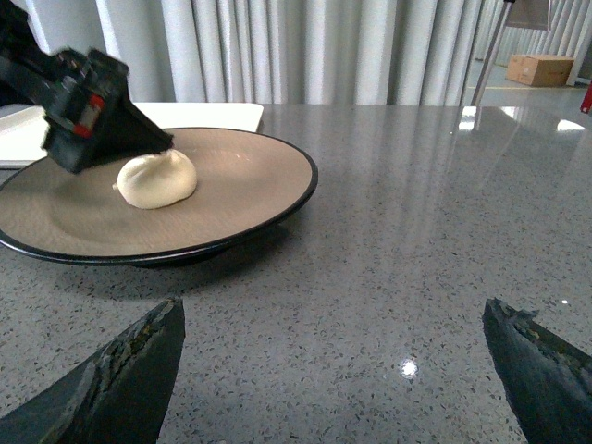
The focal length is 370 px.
How far forward, along the gripper's axis, is the plate at pixel (x=60, y=216) from the tips of the jaws? Measure in metres. No need to be exact. Leave out the unit. 0.15
Is the plate at pixel (x=60, y=216) left or right of the robot hand? left
